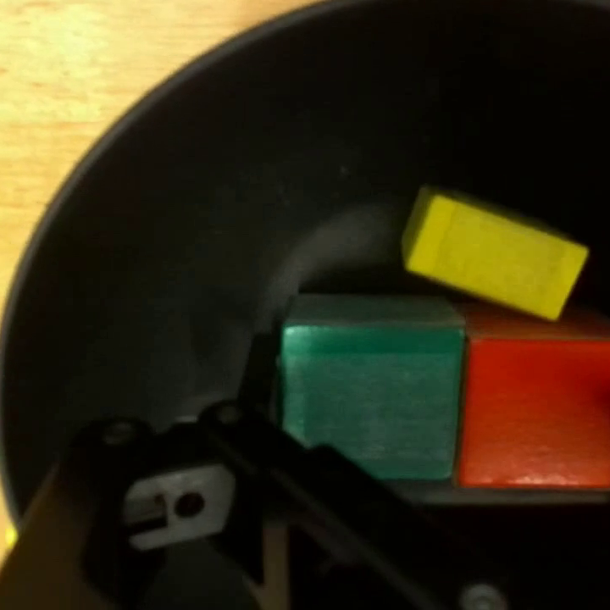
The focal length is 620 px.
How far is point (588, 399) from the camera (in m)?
0.140
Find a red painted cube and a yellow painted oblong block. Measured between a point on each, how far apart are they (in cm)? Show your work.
Red painted cube: pixel (542, 410), depth ≈ 14.1 cm
Yellow painted oblong block: pixel (499, 257), depth ≈ 13.5 cm
Offset in the image plane ≈ 3.6 cm
Depth offset = 14.1 − 13.5 = 0.6 cm
Distance = √(offset in the image plane² + depth offset²) = √(3.6² + 0.6²) = 3.6 cm
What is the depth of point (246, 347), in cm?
17.2
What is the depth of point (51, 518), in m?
0.088
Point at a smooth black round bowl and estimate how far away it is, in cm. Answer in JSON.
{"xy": [161, 221], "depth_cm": 13.6}
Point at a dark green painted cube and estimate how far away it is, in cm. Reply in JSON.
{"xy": [373, 402], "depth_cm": 14.3}
